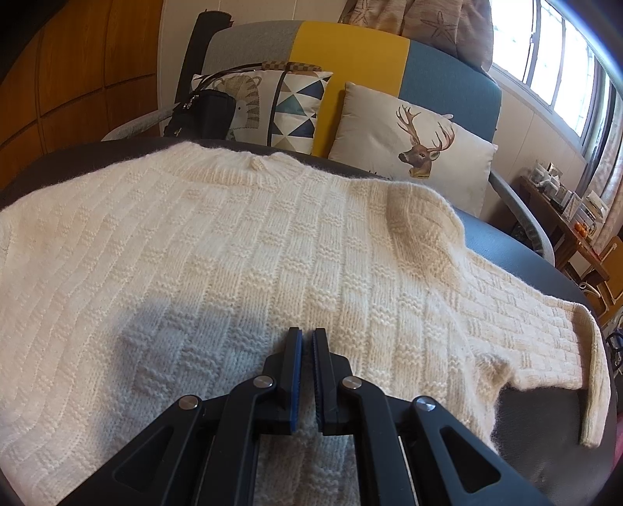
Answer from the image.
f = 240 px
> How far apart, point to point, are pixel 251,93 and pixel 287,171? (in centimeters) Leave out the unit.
54.1
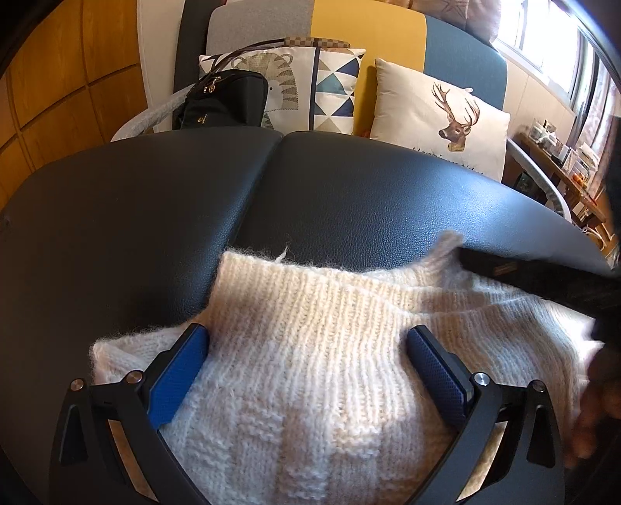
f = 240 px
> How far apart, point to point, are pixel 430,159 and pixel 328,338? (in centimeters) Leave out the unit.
31.1
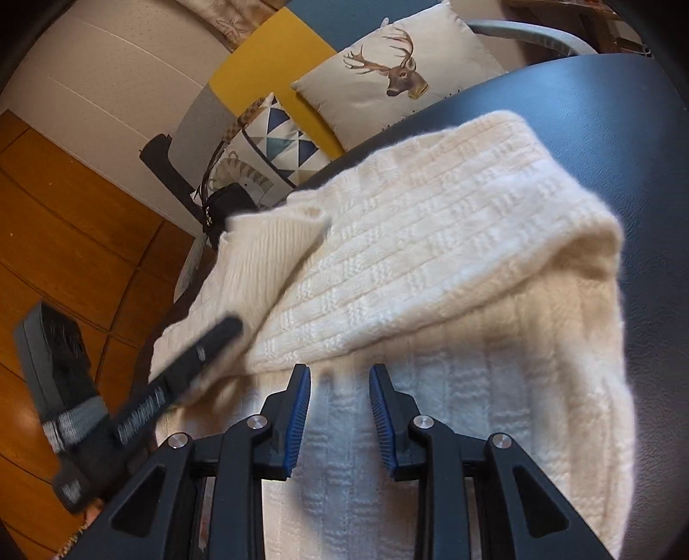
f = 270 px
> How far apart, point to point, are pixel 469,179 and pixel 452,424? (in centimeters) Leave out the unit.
12.7
